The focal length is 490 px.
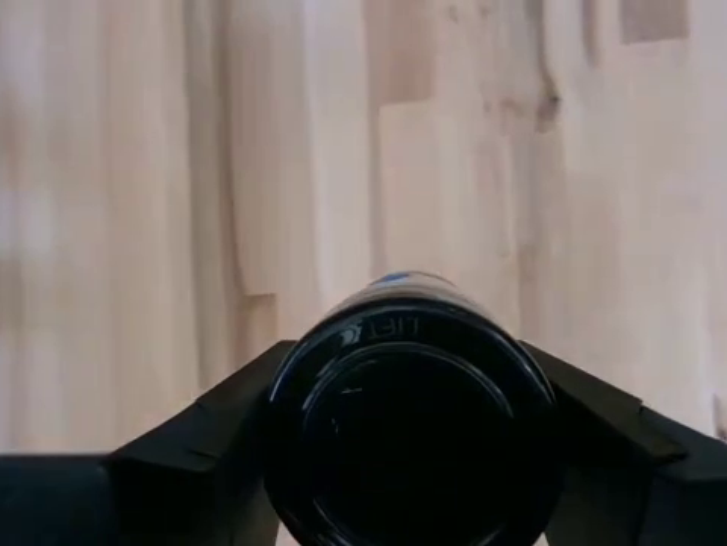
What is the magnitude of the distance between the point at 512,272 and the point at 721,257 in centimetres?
14.4

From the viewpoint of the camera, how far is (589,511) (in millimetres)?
67

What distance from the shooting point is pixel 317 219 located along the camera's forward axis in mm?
382

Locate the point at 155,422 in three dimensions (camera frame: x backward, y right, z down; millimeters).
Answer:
(-235, -103, 73)

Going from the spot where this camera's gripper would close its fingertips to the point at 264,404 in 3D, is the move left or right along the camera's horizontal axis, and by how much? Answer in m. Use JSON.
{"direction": "left", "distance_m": 0.020}

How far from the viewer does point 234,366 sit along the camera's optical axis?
1.265 feet

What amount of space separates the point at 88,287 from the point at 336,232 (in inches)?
7.40

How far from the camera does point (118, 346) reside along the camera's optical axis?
23.7cm

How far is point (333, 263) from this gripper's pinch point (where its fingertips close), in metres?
0.27

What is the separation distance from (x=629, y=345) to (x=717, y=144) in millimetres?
155

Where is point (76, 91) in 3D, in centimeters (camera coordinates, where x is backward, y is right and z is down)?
(-24.2, -14.7, -9.2)

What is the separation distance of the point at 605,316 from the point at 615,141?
12.7cm

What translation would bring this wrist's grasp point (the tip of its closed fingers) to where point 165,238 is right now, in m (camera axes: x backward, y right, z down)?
(-0.126, -0.102, -0.037)

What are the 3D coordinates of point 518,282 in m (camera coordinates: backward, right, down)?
(-0.367, 0.114, 0.007)

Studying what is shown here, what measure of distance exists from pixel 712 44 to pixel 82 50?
1.350ft

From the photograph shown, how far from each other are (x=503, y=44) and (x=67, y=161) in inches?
12.17

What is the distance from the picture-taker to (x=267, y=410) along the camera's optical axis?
0.07 meters

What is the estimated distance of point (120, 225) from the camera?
23.8 cm

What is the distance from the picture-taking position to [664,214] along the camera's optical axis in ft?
1.18

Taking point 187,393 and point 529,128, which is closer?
point 187,393

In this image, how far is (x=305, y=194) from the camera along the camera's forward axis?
38.4cm

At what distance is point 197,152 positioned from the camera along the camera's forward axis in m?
0.39

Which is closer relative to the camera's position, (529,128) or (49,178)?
(49,178)

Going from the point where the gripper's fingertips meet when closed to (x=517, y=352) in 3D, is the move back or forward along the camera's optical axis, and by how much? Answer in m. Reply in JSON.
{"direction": "back", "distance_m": 0.039}
